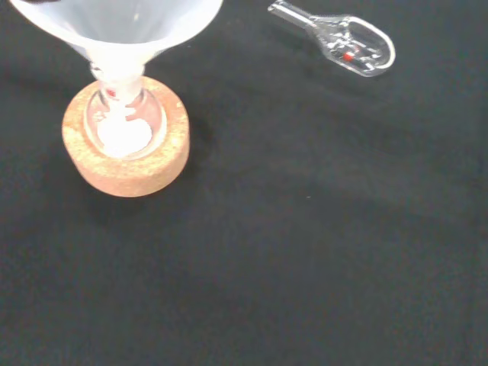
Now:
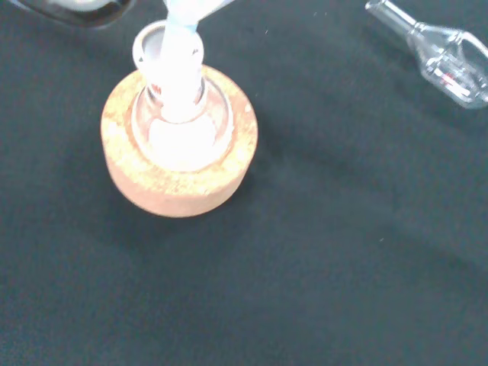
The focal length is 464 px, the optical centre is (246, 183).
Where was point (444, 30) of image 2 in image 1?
[334, 17]
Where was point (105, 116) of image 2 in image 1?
[64, 125]
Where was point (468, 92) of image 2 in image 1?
[364, 64]
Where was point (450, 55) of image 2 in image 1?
[344, 37]
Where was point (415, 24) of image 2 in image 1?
[311, 16]
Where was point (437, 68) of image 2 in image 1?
[336, 49]
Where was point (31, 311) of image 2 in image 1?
[32, 281]
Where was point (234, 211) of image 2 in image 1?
[181, 187]
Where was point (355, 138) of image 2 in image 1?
[274, 116]
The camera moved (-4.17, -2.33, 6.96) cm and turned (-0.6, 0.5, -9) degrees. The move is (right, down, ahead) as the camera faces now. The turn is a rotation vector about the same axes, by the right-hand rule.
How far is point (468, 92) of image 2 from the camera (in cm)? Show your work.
Same point in image 1: (364, 64)
Lens distortion: small
Without the rotation = (364, 64) rotated by (0.6, -0.5, 9) degrees = (378, 79)
Disparity in x = 378 - 468 = -90 px
Pixels from centre = 378 - 246 = 132 px
Depth = (focal length × move right - pixels from centre × move ahead) / disparity = (464 × (-4.17) - 132 × 6.96) / (-90) = (-1934.88 - 918.72) / (-90) = -2853.6 / (-90) = 31.7 cm
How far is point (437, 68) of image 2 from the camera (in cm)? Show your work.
Same point in image 1: (336, 49)
Lens distortion: small
Without the rotation = (336, 49) rotated by (0.6, -0.5, 9) degrees = (352, 59)
Disparity in x = 352 - 437 = -85 px
Pixels from centre = 352 - 246 = 106 px
Depth = (focal length × move right - pixels from centre × move ahead) / disparity = (464 × (-4.17) - 106 × 6.96) / (-85) = (-1934.88 - 737.76) / (-85) = -2672.64 / (-85) = 31.4 cm
